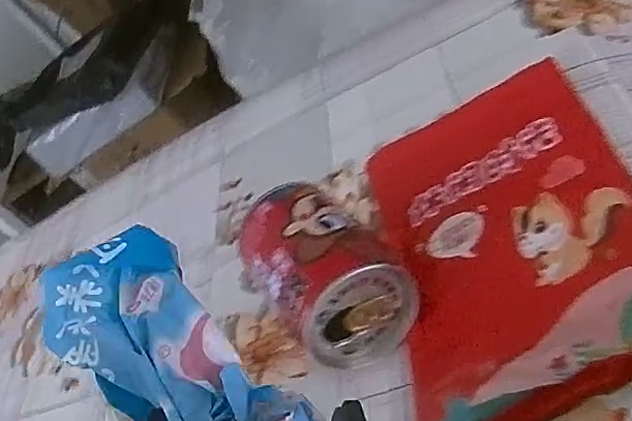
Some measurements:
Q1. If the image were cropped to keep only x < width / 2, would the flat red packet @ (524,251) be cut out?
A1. yes

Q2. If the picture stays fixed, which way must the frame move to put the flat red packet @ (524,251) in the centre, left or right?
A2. right

